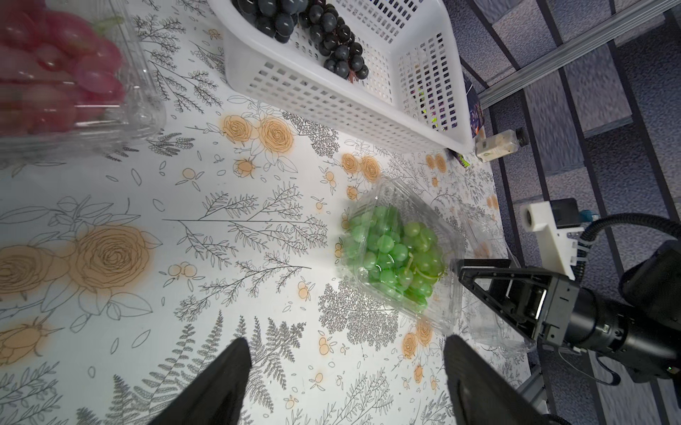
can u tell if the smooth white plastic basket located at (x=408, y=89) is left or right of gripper Going by the photo, right.
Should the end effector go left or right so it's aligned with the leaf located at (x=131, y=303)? Left, I think.
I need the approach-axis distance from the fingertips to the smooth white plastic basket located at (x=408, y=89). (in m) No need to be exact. The smooth white plastic basket located at (x=408, y=89): 0.40 metres.
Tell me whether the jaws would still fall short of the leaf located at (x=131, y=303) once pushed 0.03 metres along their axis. yes
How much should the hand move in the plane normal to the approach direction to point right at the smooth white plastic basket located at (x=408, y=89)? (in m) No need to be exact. The alignment correction needed for the smooth white plastic basket located at (x=408, y=89) in the gripper's frame is 0.11 metres to the right and 0.08 metres up.
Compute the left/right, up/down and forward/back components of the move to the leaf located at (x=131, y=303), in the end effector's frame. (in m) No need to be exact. The fingertips will meet the leaf located at (x=131, y=303) after a gripper-frame move of 0.15 metres to the left, 0.04 metres down and 0.06 metres forward.
